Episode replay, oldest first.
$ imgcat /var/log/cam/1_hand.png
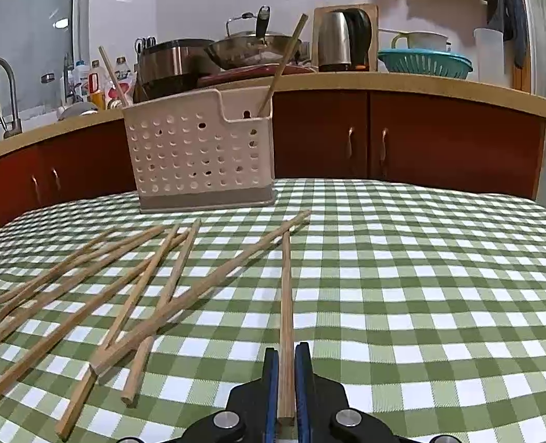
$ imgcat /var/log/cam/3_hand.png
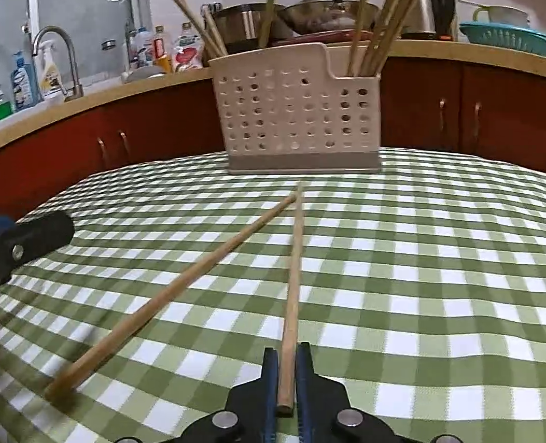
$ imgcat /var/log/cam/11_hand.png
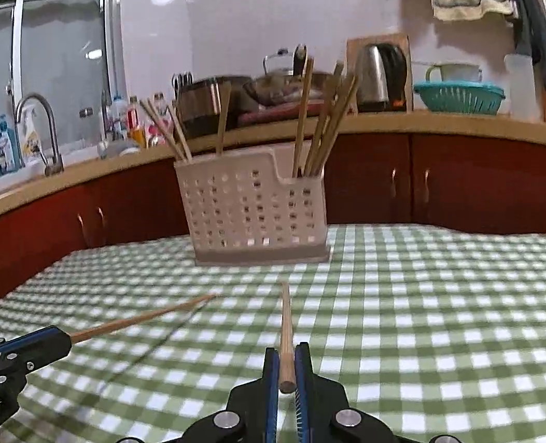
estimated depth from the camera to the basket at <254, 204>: 386 millimeters.
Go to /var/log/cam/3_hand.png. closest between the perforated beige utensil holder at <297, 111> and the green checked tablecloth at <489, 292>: The green checked tablecloth.
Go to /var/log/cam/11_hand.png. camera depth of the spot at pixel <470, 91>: 711 millimeters.
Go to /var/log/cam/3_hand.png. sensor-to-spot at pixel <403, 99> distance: 611 millimeters.
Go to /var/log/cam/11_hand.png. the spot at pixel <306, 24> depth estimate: 1233 millimeters.
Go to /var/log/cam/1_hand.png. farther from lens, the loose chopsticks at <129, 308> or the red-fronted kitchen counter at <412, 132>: The red-fronted kitchen counter.
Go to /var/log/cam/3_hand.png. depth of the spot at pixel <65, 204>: 439 millimeters.
